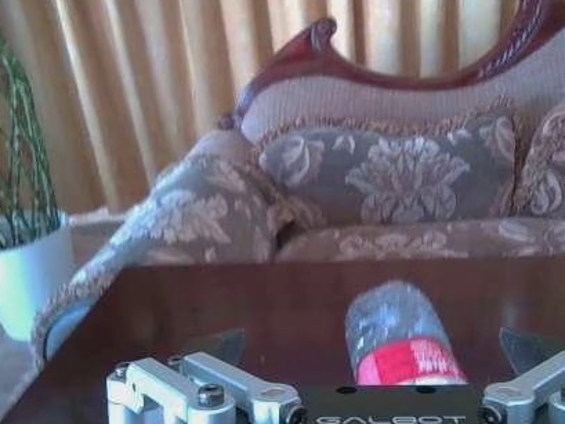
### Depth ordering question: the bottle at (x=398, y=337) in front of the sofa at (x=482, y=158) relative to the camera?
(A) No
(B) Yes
(B)

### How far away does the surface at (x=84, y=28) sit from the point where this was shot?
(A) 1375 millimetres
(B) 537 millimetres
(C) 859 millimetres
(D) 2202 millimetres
(D)

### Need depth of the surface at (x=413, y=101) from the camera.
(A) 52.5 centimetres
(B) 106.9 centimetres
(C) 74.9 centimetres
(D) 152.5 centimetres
(D)

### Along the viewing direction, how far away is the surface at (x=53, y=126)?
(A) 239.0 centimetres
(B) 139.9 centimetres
(A)

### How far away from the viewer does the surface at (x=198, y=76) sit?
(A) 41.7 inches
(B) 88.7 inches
(B)

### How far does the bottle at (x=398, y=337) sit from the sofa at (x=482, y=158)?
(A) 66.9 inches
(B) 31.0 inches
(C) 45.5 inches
(C)

